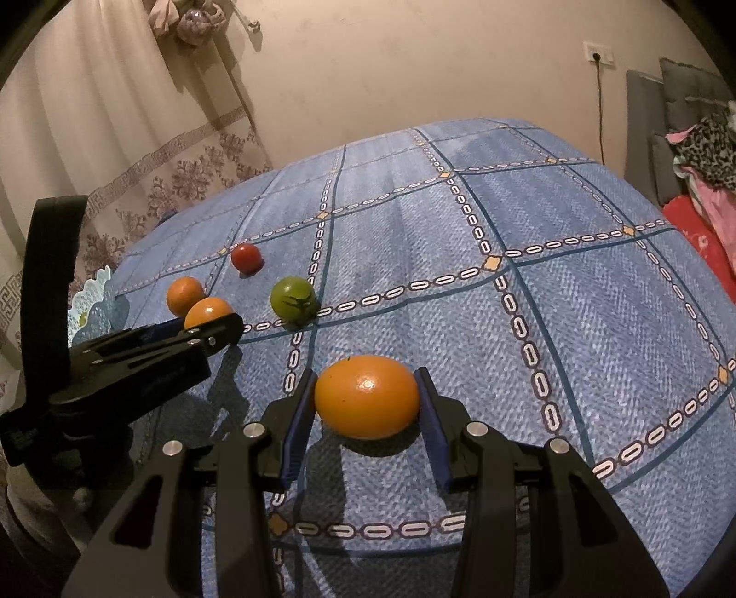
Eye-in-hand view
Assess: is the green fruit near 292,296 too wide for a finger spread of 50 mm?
No.
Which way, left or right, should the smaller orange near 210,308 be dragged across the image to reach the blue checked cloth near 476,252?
Right.
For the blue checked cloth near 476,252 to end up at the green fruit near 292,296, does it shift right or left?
Left.
